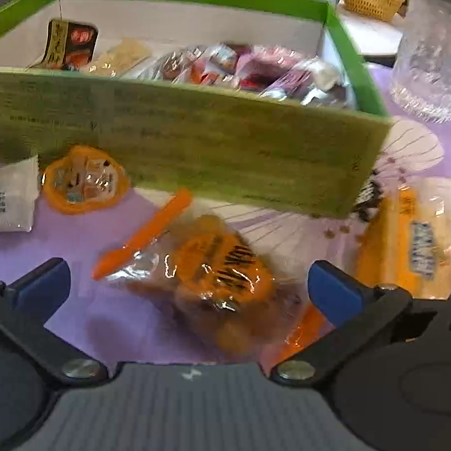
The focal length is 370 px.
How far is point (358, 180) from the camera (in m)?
0.173
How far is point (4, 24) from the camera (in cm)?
25.8
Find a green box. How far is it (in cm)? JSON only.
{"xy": [164, 138], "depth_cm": 17.8}
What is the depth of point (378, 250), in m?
0.140
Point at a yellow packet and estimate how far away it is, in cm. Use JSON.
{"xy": [406, 242], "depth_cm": 12.8}
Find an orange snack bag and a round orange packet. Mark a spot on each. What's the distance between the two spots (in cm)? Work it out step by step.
Orange snack bag: at (209, 275), depth ~ 13.7 cm
Round orange packet: at (84, 181), depth ~ 18.8 cm
Difference across the image ~ 7.2 cm
Depth difference = 18.8 - 13.7 = 5.1 cm
Distance = sqrt(difference across the image**2 + depth difference**2) = sqrt(7.2**2 + 5.1**2) = 8.8 cm
